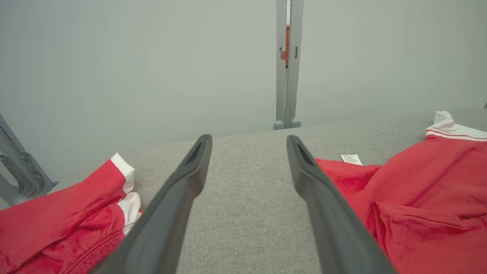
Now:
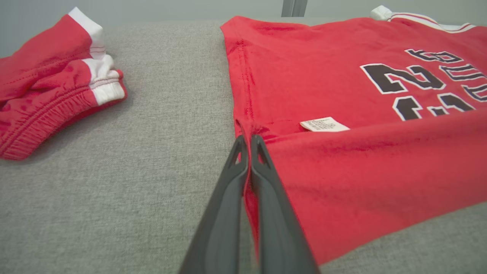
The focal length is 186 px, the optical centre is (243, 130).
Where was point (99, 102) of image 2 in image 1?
hidden
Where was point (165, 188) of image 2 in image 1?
out of view
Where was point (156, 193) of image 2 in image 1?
out of view
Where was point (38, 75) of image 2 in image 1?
[85, 216]
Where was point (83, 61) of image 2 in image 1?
[119, 205]
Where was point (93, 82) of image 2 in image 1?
[125, 226]
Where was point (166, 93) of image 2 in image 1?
hidden
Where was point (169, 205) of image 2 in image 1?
out of view
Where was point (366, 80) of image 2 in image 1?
hidden
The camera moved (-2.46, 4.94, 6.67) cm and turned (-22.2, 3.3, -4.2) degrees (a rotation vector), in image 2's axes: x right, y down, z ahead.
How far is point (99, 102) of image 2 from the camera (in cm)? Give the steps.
In image 1: hidden, so can't triangulate
Depth by eye ≈ 13.9 cm
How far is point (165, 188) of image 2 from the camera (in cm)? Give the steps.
In image 1: out of view, so can't triangulate
Depth by eye ≈ 12.1 cm
